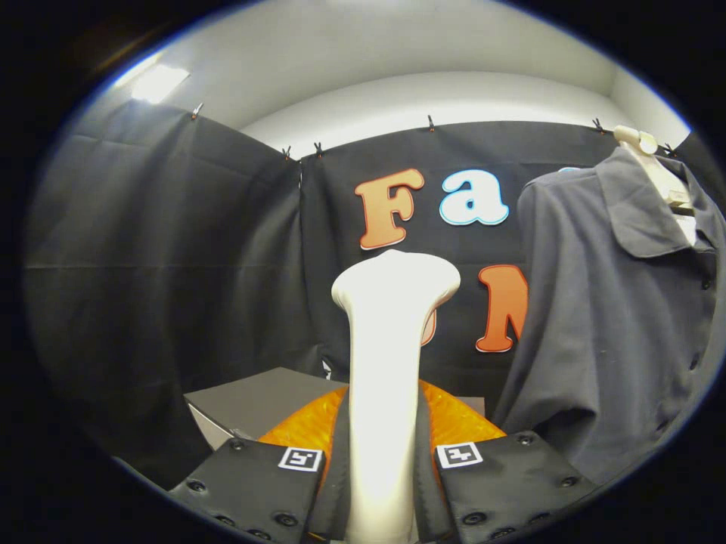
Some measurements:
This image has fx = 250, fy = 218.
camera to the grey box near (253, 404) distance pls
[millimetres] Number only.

376

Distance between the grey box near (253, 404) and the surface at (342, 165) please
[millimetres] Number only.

1136

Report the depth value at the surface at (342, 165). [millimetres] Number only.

1095

